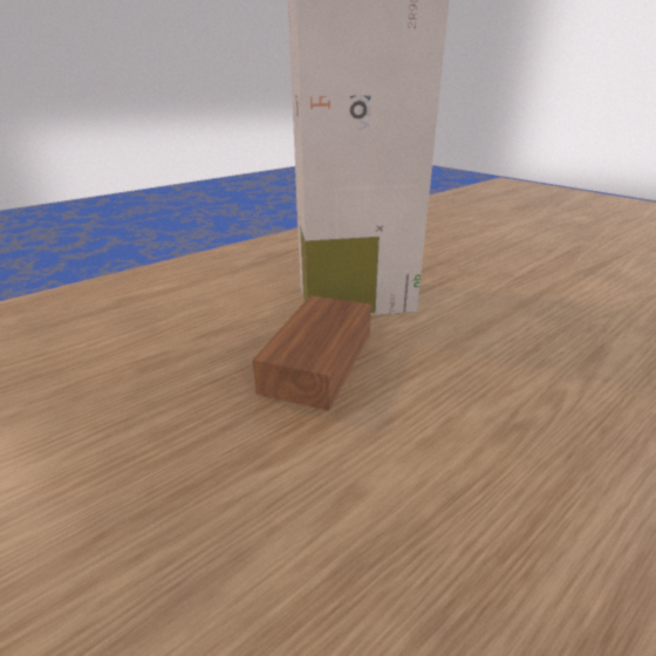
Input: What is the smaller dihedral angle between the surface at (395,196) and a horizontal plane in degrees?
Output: 90
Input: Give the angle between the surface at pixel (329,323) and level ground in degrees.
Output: 0
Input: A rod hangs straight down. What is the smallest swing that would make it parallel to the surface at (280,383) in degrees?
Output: 0
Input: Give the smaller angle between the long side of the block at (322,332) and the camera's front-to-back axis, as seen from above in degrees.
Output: 20
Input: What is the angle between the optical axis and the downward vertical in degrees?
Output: 60
